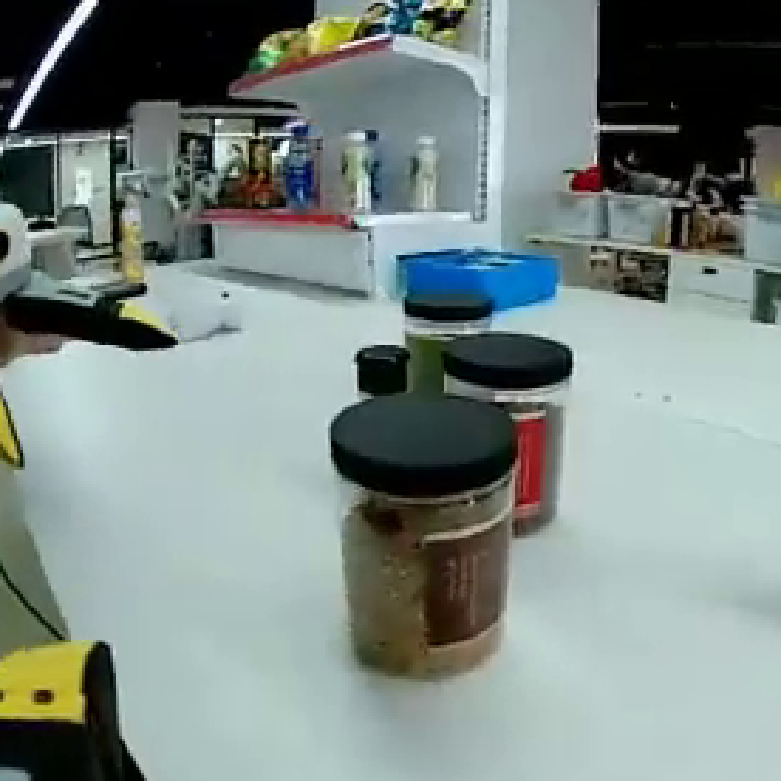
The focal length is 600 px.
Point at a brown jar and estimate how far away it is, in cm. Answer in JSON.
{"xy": [425, 533], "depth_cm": 24.1}
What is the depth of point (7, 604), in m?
1.22
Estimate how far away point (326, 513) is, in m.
0.41
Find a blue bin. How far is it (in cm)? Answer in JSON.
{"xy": [476, 275], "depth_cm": 105.0}
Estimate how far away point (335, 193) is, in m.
1.35
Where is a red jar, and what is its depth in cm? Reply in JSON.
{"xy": [536, 462], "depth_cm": 37.6}
